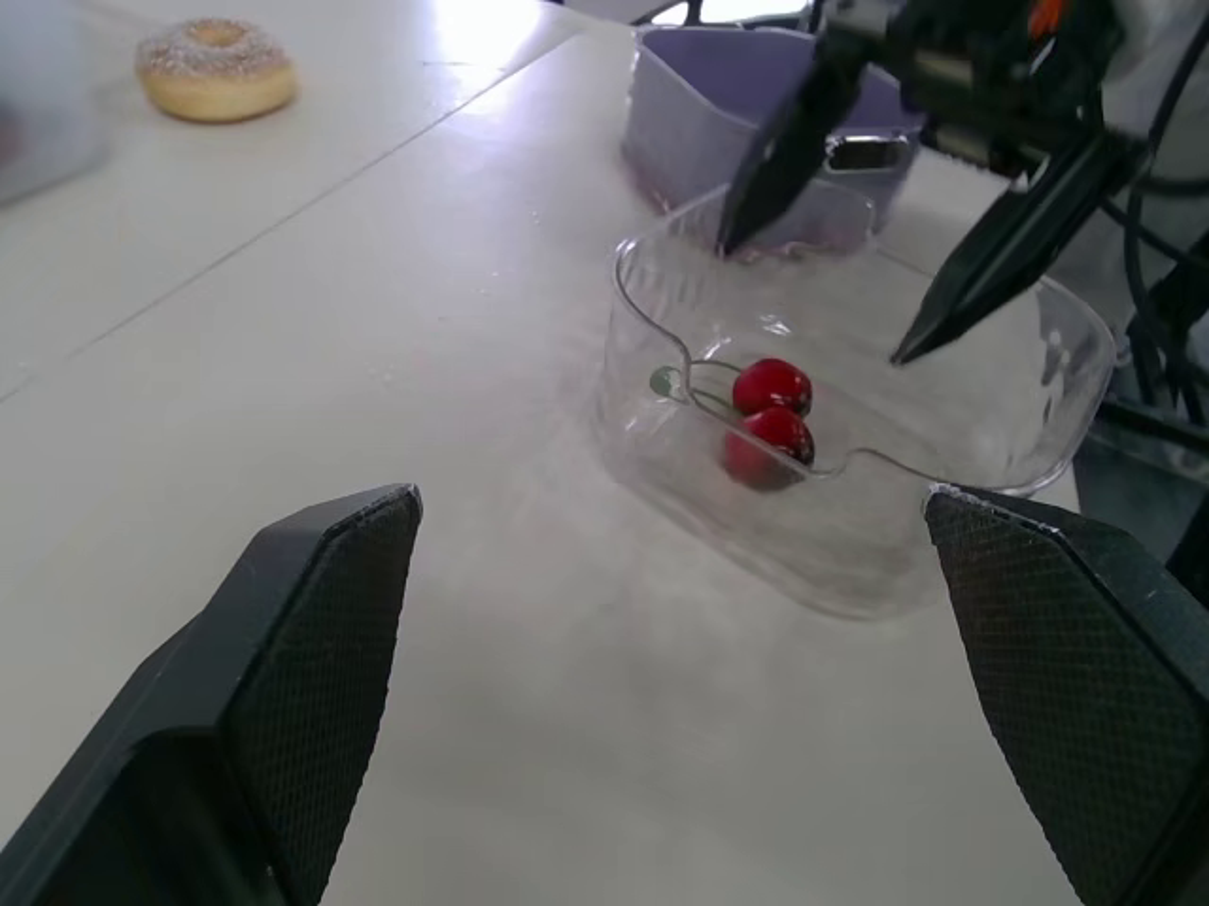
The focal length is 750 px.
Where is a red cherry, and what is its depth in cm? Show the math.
Location: (769, 382)
Edges: (733, 386), (811, 386)
Size in the image = 811 − 733 = 78 px
Actual size ≈ 3.1 cm
Distance from the camera = focal length × actual size / size in the image = 750 × 3.1 / 78 = 29.8 cm
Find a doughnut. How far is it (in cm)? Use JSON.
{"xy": [208, 70], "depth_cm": 41.0}
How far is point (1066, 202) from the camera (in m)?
0.199
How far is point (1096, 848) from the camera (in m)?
0.067
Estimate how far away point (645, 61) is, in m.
0.403
